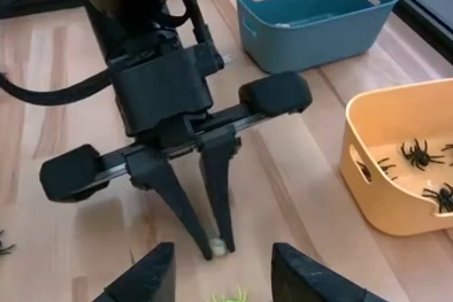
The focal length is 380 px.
To be in line with the orange tray seen at 452,146, the fingertips should slide 21 centimetres to the right.
Along the tool axis, the orange tray seen at 452,146 sits beyond the tool tip by 21 centimetres.
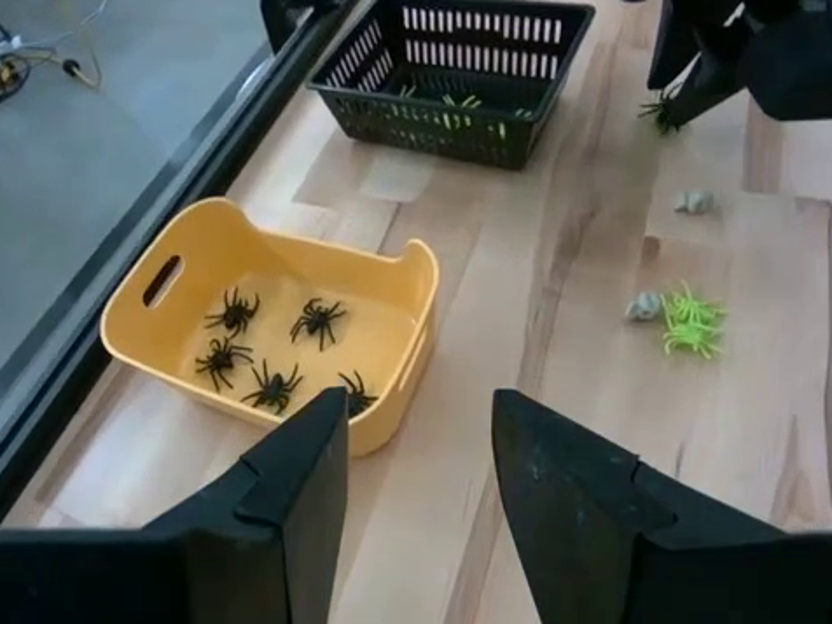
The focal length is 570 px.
To be in line with the smooth yellow tub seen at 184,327, the fingertips should slide 12 centimetres to the left.
Along the tool axis, the smooth yellow tub sits beyond the tool tip by 20 centimetres.
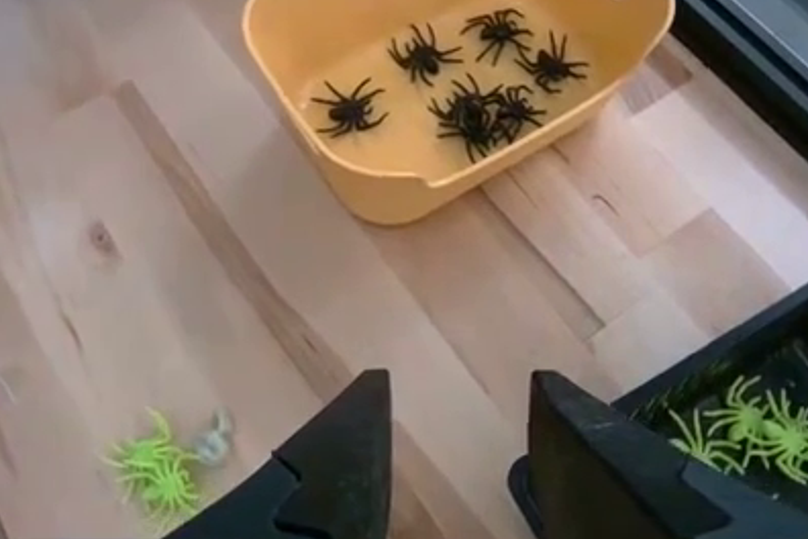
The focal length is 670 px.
To be in line with the yellow-green spider seen at 152,466, the fingertips should slide 10 centimetres to the left.
Along the tool axis, the yellow-green spider seen at 152,466 sits beyond the tool tip by 11 centimetres.
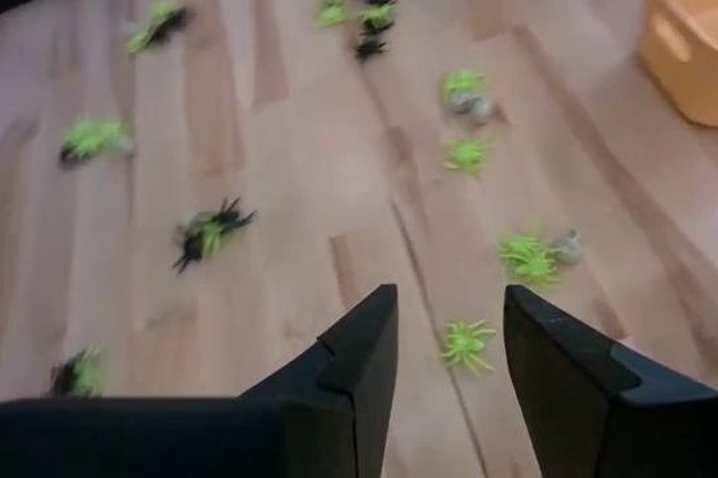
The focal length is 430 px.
Along the tool axis, the Halloween decoration sits beyond the tool tip by 9 centimetres.
